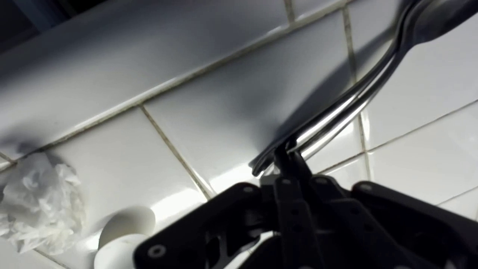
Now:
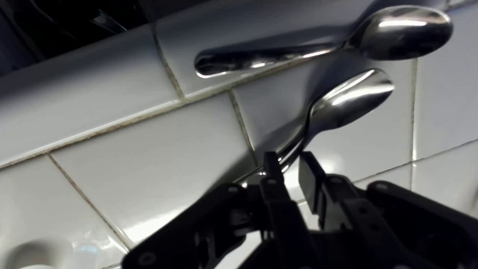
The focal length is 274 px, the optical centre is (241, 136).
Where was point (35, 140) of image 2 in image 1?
[128, 89]
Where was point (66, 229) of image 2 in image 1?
[155, 193]
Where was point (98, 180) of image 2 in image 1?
[192, 132]
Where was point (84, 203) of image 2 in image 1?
[175, 161]
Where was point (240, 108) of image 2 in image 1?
[352, 30]
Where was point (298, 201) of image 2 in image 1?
[389, 140]
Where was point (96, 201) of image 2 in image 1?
[188, 157]
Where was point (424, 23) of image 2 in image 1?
out of view
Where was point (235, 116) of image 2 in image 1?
[345, 41]
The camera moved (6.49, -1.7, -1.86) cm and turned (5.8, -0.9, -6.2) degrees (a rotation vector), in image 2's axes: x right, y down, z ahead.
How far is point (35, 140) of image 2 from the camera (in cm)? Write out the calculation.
In image 1: (128, 89)
Lens distortion: small
Without the rotation = (128, 89) rotated by (-5.8, 0.9, 6.2) degrees = (139, 106)
Parallax in x = 139 - 35 = 104 px
Pixels from centre = 139 - 241 = -102 px
Depth = (focal length * move right - pixels from centre * move ahead) / parallax = (274 * 6.49 - (-102) * (-1.86)) / 104 = (1778.26 - 189.72) / 104 = 1588.54 / 104 = 15.3 cm
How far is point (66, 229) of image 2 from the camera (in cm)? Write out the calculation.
In image 1: (155, 193)
Lens distortion: small
Without the rotation = (155, 193) rotated by (-5.8, 0.9, 6.2) degrees = (150, 213)
Parallax in x = 150 - 66 = 84 px
Pixels from centre = 150 - 241 = -91 px
Depth = (focal length * move right - pixels from centre * move ahead) / parallax = (274 * 6.49 - (-91) * (-1.86)) / 84 = (1778.26 - 169.26) / 84 = 1609 / 84 = 19.2 cm
